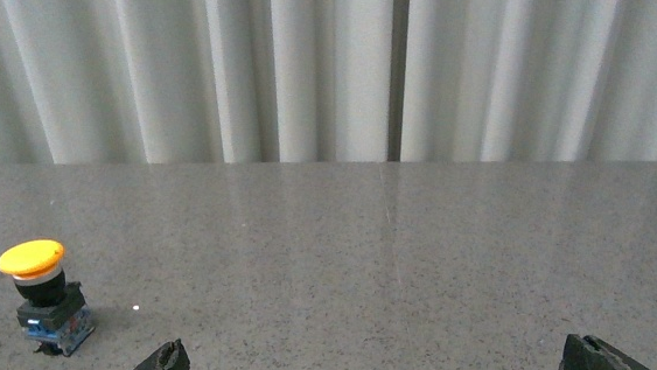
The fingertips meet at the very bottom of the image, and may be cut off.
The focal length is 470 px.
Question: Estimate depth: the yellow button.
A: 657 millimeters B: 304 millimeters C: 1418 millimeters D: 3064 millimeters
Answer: B: 304 millimeters

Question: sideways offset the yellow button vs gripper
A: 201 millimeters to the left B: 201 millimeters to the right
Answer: A: 201 millimeters to the left

